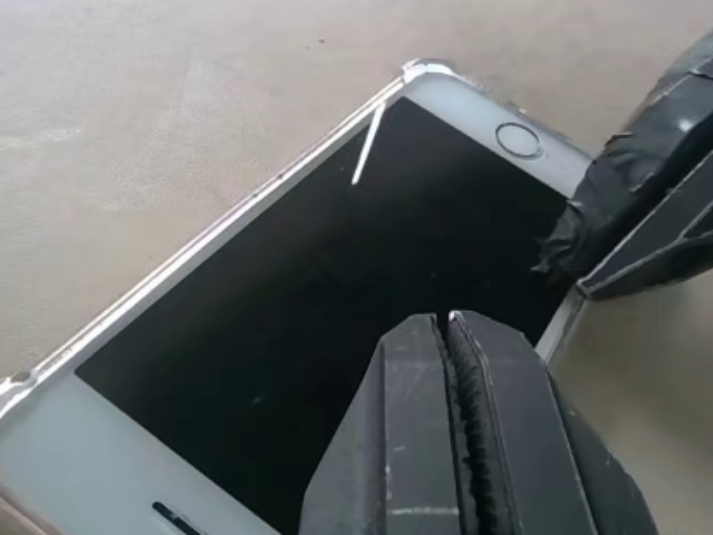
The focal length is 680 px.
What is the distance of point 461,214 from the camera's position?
129 mm

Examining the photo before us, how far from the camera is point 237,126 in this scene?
0.14 m

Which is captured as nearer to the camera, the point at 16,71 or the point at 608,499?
the point at 608,499

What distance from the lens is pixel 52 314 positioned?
0.10 metres

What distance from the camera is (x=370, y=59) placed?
0.16m

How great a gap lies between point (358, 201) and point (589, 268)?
0.04 meters

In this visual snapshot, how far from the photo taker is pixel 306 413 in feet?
0.32

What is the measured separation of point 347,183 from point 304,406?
0.05 m

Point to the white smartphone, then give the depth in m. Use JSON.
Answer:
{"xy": [292, 332], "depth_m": 0.107}

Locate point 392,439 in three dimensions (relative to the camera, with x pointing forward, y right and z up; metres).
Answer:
(0.068, 0.004, -0.017)

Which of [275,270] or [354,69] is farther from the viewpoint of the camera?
[354,69]

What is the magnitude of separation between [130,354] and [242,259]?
2.4cm

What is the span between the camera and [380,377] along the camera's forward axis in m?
0.09

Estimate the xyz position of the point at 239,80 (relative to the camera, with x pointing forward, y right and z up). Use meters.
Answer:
(0.145, -0.024, 0.039)

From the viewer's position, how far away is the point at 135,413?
9.5cm

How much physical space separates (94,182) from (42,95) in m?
0.02

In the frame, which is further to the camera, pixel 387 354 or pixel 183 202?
pixel 183 202

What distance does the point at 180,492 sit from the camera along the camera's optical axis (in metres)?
0.09
